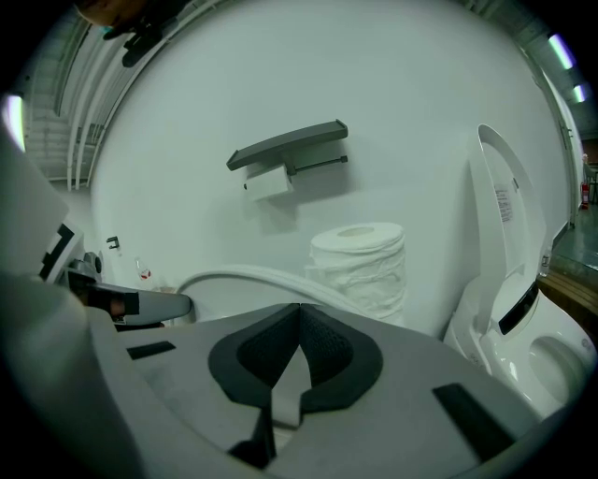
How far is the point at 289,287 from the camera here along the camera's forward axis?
0.108 m

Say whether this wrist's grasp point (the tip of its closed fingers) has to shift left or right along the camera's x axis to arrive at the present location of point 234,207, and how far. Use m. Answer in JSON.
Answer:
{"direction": "left", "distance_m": 0.198}

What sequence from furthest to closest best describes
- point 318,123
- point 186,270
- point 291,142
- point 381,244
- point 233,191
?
point 186,270, point 233,191, point 318,123, point 291,142, point 381,244

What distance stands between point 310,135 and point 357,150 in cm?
14.0

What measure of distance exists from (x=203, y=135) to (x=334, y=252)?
566mm

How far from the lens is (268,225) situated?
16.09 inches

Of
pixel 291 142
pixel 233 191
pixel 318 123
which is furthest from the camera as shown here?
pixel 233 191

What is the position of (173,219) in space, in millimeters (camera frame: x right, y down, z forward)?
(-526, -63, 462)

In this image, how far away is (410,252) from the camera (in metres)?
0.350

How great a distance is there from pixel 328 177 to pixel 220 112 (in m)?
0.423

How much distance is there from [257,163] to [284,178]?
0.454ft

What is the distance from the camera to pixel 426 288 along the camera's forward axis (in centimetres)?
35.7

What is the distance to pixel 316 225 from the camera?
387 mm

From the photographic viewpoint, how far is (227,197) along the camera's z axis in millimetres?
404

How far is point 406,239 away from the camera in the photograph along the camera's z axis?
0.347 meters

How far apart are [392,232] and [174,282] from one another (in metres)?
0.879

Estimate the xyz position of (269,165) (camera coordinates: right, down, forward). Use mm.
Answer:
(-88, -193, 363)

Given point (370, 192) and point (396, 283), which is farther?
point (370, 192)

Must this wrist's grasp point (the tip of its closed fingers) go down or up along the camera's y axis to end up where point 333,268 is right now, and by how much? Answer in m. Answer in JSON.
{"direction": "up", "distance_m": 0.023}

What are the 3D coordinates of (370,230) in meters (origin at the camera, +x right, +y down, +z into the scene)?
(0.074, -0.005, 0.143)

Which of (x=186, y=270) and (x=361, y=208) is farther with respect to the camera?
(x=186, y=270)

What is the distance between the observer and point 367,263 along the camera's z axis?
11.2cm

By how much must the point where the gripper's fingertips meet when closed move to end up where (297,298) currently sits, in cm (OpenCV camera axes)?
(0.4, -0.2, 0.1)

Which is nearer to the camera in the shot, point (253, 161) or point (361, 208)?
point (253, 161)

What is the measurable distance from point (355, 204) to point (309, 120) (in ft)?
0.845

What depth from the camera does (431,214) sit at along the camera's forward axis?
31.8 cm

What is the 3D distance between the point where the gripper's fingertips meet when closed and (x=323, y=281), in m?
0.034
